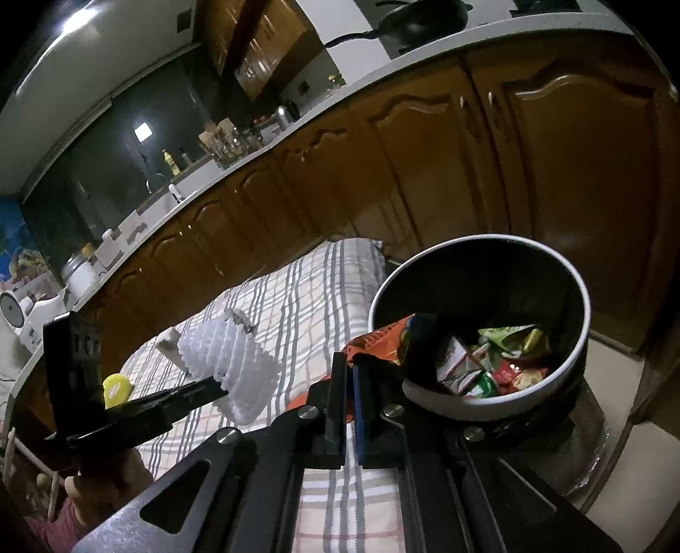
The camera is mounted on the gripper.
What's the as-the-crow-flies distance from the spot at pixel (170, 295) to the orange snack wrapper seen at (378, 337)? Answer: 1529 mm
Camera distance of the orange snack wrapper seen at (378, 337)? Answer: 125 mm
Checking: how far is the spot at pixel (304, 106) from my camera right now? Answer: 1548 mm
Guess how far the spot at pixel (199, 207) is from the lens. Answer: 1221 mm
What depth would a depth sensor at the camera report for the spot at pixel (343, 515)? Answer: 122 mm
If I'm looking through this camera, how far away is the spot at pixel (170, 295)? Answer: 1265 mm
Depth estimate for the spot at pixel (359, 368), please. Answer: 105 mm
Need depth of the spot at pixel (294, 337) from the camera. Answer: 302 mm
